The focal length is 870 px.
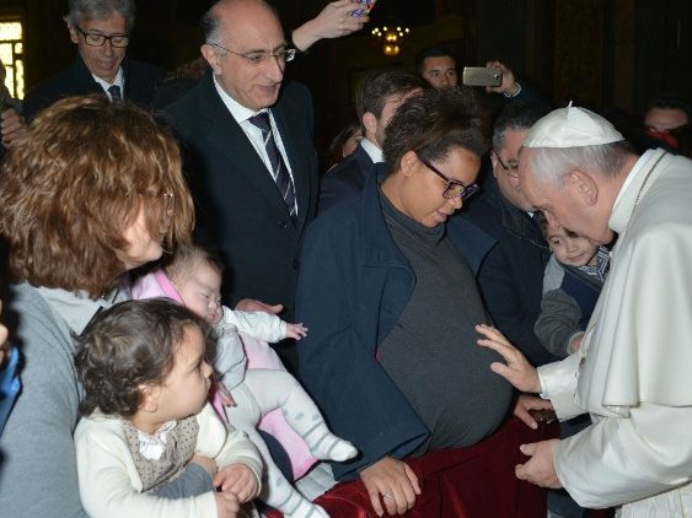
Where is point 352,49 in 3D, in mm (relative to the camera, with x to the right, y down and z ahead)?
(136, -4570, 18880)

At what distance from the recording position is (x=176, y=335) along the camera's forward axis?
209 cm

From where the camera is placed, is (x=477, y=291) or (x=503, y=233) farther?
(x=503, y=233)

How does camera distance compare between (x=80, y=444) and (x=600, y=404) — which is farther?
(x=600, y=404)

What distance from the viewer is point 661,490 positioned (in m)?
2.41

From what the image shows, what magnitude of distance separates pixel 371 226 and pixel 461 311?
45 cm

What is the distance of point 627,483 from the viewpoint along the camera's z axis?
235cm

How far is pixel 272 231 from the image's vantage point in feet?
11.9

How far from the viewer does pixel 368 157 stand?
4155 millimetres

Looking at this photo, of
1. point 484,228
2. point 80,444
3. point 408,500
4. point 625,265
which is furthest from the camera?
point 484,228

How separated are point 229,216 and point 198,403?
5.14ft

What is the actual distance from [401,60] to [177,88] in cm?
1530

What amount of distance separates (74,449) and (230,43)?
7.46ft

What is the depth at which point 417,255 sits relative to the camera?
3.08 metres

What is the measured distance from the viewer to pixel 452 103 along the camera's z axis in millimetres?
3194

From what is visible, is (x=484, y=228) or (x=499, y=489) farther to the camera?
(x=484, y=228)

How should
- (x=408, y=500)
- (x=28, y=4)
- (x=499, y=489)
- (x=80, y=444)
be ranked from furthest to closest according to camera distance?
(x=28, y=4)
(x=499, y=489)
(x=408, y=500)
(x=80, y=444)

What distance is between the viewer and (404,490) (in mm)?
2763

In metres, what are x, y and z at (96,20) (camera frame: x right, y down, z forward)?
(-1.28, -1.23, 4.48)

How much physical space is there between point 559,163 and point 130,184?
1332 mm

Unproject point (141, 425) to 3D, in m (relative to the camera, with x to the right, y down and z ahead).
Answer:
(-0.49, 0.40, 2.10)

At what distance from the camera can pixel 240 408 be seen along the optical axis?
2.70 m

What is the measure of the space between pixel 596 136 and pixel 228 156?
5.17 feet
